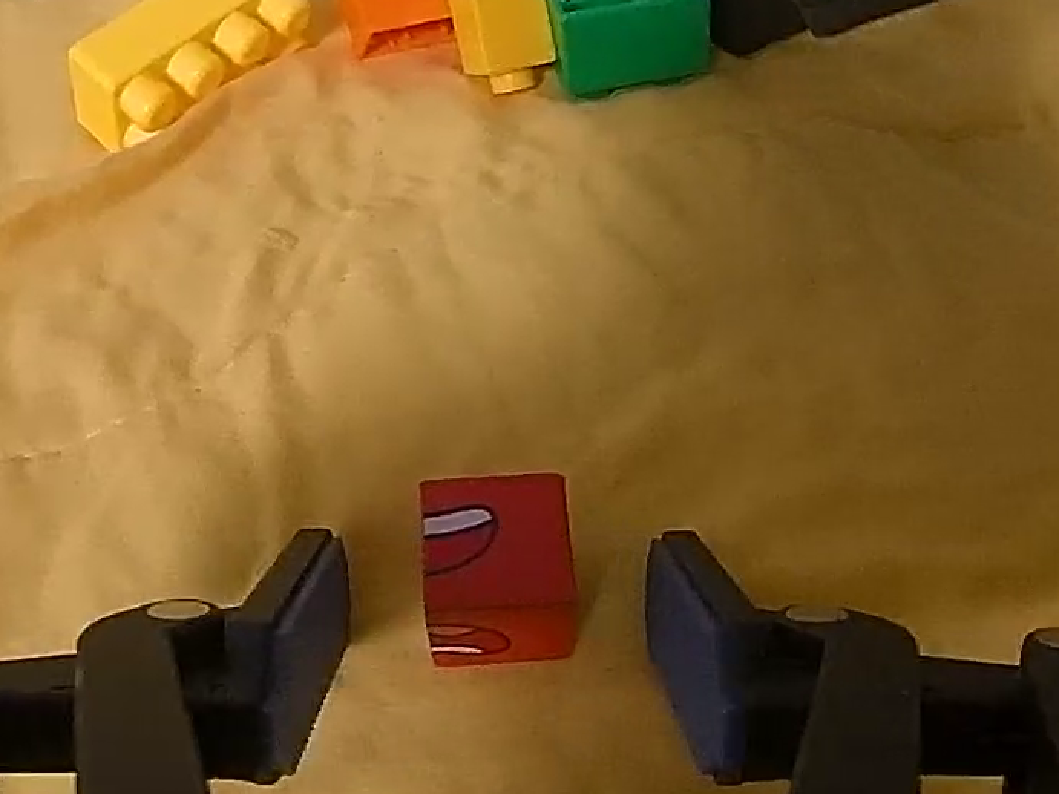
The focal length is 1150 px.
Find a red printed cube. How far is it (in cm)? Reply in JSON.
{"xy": [498, 567], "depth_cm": 14.8}
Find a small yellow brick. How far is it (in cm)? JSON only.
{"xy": [501, 31], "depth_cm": 22.1}
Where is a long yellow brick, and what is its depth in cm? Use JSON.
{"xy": [192, 46], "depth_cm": 21.4}
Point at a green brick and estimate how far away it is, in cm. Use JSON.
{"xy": [621, 8], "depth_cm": 21.7}
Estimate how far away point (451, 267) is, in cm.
19.9
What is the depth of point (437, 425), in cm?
17.8
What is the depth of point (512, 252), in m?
0.201
